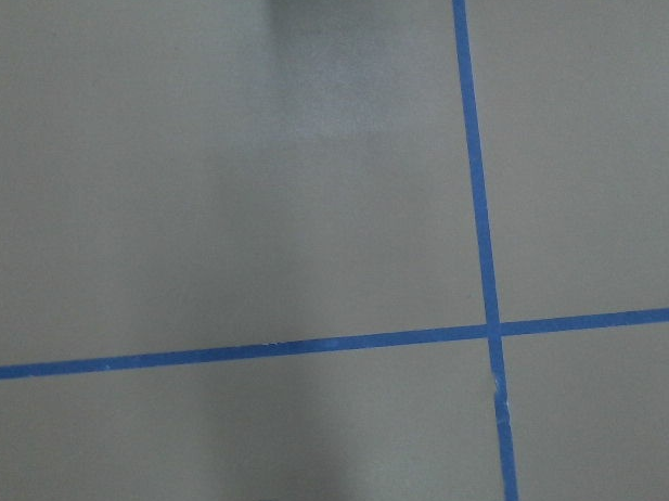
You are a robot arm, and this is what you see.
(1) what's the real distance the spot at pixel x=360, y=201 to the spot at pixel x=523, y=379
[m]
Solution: 0.180 metres
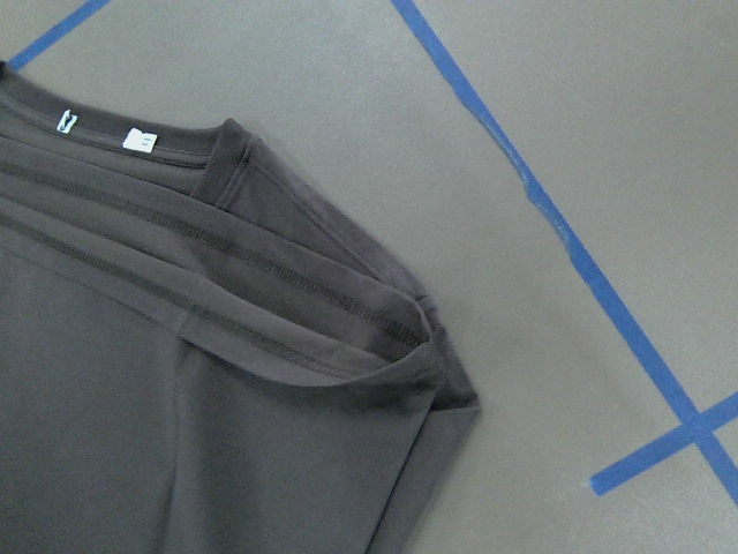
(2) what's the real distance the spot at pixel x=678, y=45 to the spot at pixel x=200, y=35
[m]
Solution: 0.275 metres
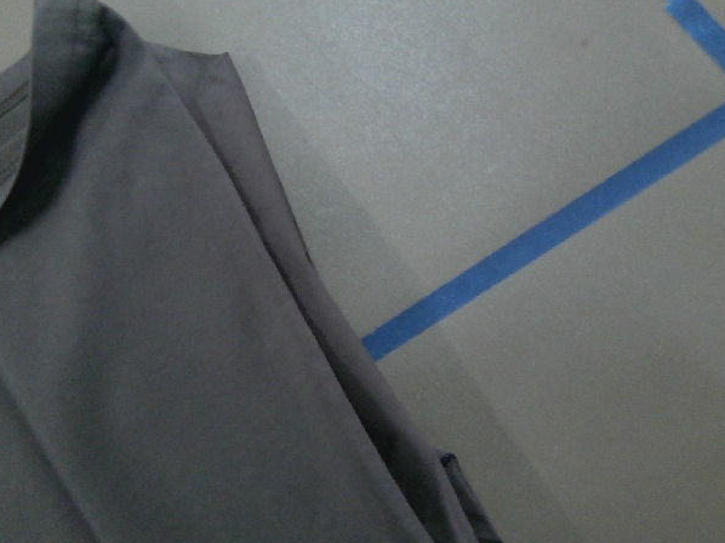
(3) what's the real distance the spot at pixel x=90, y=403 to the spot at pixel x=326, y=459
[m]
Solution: 0.099 metres
